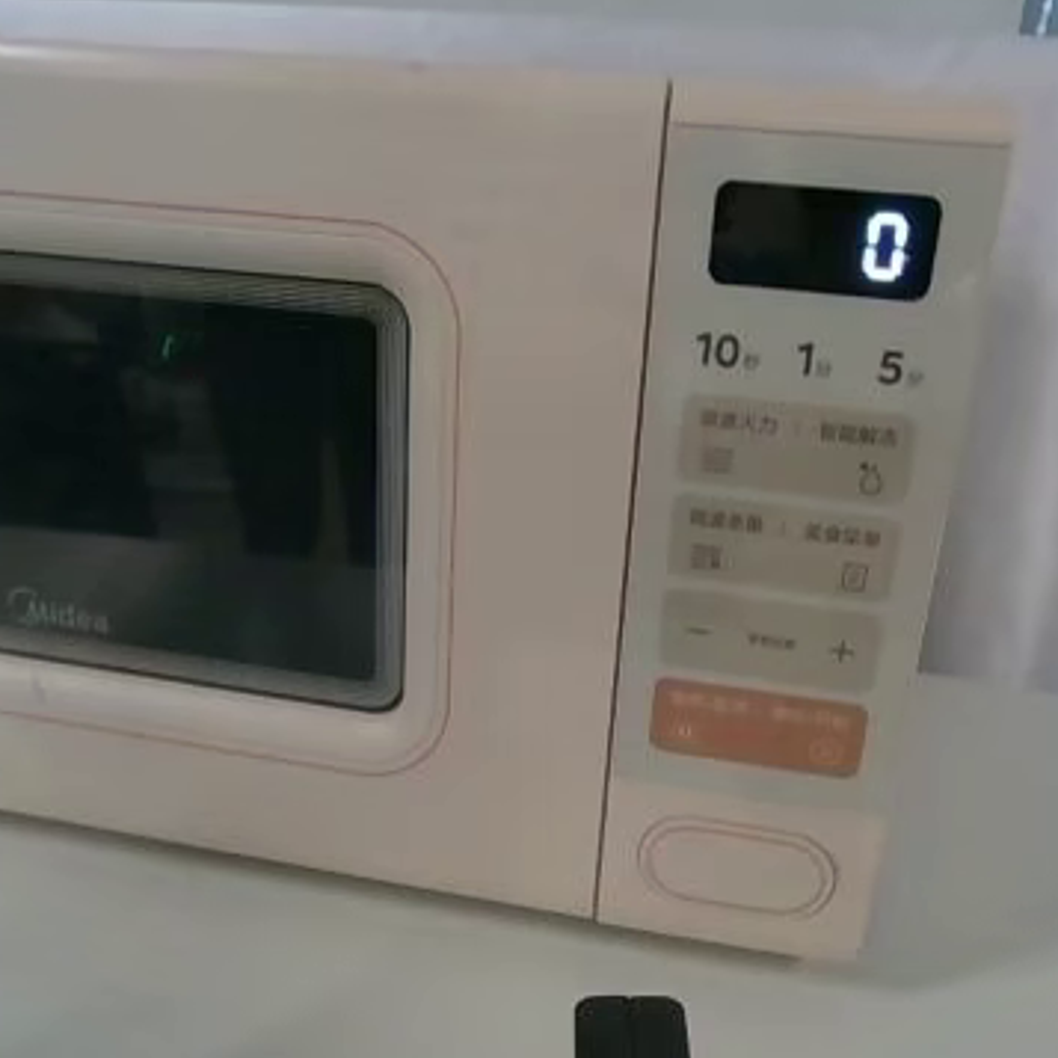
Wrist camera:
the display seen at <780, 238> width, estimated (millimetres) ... 24
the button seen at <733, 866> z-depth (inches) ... 14
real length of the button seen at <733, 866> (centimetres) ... 6
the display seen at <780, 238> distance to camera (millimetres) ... 279
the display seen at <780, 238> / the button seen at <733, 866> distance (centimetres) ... 18
